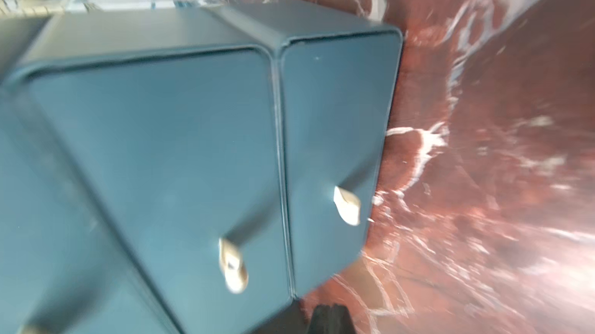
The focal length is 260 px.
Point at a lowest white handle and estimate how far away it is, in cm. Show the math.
Pixel: (347, 205)
Endpoints: (345, 221), (348, 190)
Apparent size = sqrt((348 - 345)^2 + (221 - 190)^2) = 31 px
Real size: about 1.9 cm
Depth = focal length * real size / apparent size = 260 * 1.9 / 31 = 15.9 cm
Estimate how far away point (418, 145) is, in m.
0.155
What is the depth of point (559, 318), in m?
0.118
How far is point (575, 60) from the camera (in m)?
0.087
